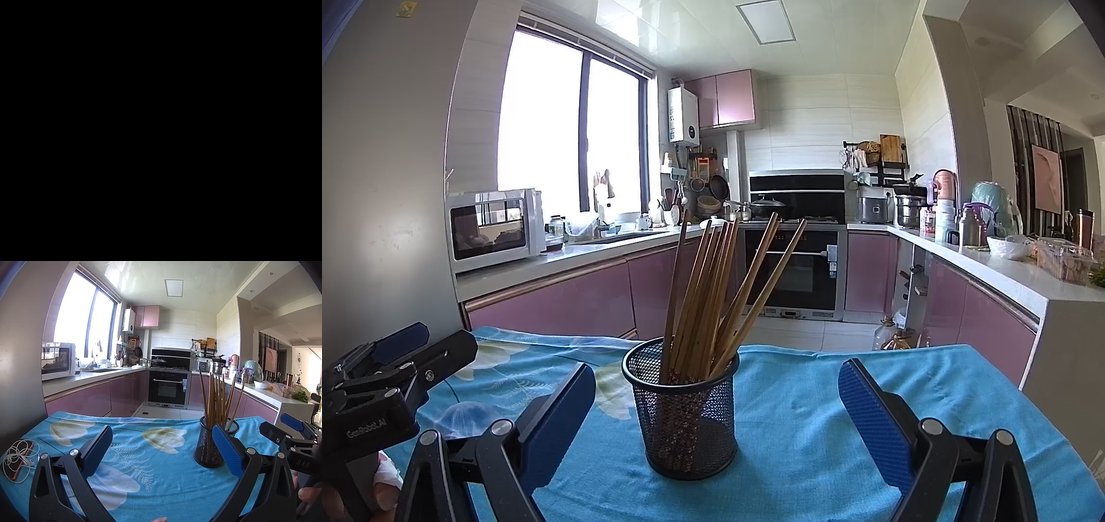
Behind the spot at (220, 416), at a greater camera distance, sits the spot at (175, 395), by 2.28 metres.
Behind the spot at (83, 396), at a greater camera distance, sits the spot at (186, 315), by 1.93 metres.
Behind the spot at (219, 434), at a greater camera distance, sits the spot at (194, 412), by 2.33 metres.
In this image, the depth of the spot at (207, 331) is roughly 2.70 metres.
